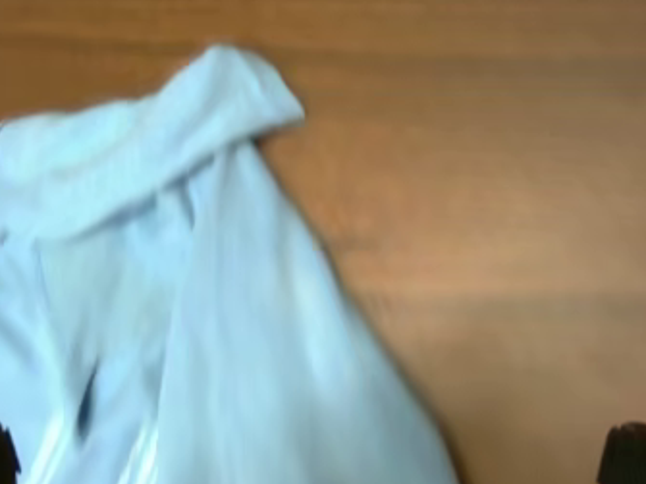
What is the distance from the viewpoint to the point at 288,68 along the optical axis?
31.7cm

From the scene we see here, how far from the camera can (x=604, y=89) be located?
27.9 centimetres

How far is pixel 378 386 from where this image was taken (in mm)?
278

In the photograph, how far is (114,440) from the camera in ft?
0.99

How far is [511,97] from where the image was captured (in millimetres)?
288

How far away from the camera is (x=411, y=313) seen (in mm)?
281

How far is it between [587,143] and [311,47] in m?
0.14

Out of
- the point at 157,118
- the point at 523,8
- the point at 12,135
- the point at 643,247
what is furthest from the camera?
the point at 12,135

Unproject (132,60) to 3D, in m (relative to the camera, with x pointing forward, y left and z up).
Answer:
(0.340, 0.106, 0.100)

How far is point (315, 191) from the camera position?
0.30 meters

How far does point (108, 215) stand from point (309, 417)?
5.79 inches

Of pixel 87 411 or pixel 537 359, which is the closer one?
pixel 537 359

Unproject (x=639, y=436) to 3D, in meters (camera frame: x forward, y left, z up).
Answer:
(0.088, -0.044, -0.027)

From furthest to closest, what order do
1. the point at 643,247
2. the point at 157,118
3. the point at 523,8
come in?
the point at 157,118
the point at 523,8
the point at 643,247

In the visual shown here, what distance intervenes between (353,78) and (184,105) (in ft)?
0.28

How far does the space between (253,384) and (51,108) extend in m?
0.20

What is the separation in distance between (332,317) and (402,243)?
1.81 inches

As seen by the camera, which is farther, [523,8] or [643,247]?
[523,8]

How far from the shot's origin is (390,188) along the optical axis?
294 millimetres

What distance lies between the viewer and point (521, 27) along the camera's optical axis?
0.29 m

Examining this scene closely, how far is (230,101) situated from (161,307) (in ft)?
0.35

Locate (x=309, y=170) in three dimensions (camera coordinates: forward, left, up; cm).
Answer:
(30.5, 0.7, 3.5)
